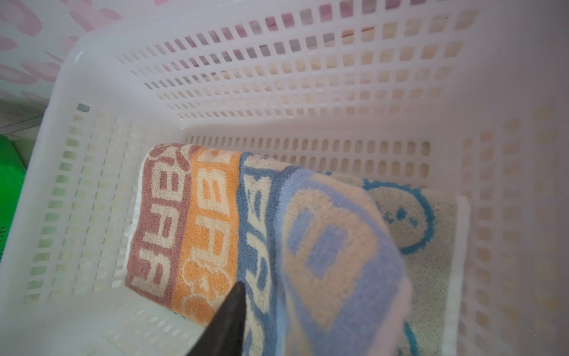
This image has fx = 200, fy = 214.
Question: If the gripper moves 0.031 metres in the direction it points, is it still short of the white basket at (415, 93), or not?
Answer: Yes.

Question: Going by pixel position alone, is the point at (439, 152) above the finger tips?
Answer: Yes.

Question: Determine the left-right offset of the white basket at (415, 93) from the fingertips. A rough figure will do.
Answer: 9 centimetres right.

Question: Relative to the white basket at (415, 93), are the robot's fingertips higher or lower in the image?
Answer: Lower.

